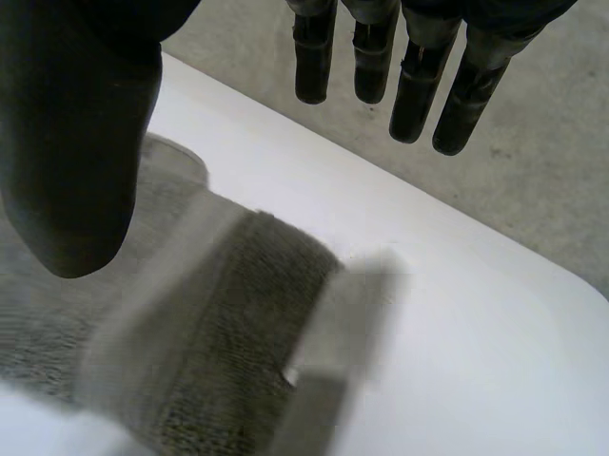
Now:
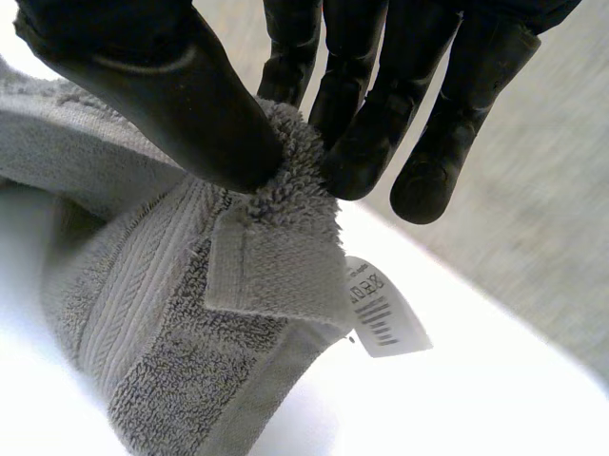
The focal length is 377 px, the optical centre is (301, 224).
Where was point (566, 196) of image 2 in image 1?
[540, 91]
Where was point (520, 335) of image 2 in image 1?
[508, 248]
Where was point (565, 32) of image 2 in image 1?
out of view
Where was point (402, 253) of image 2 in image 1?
[376, 180]
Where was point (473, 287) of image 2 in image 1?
[452, 208]
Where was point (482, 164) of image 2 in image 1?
[450, 71]
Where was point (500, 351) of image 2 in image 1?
[497, 262]
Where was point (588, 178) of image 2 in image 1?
[561, 68]
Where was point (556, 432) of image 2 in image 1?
[570, 328]
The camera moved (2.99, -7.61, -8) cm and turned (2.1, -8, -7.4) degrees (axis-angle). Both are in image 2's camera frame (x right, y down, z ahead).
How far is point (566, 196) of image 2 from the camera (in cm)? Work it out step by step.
Match in image 1: (540, 91)
Lens distortion: small
Corrected for the turn = (540, 91) rotated by (-2.1, 8, 7.4) degrees = (635, 131)
Disparity in x = 635 − 566 = 69 px
Pixels from centre = 635 − 301 = 334 px
Depth = (focal length × move right − pixels from centre × move ahead) / disparity = (377 × 2.99 − 334 × (-8)) / 69 = (1127.23 − (-2672)) / 69 = 3799.23 / 69 = 55.1 cm
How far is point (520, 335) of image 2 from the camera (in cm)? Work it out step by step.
Match in image 1: (508, 248)
Lens distortion: small
Corrected for the turn = (508, 248) rotated by (-2.1, 8, 7.4) degrees = (577, 298)
Disparity in x = 577 − 520 = 57 px
Pixels from centre = 577 − 301 = 276 px
Depth = (focal length × move right − pixels from centre × move ahead) / disparity = (377 × 2.99 − 276 × (-8)) / 57 = (1127.23 − (-2208)) / 57 = 3335.23 / 57 = 58.5 cm
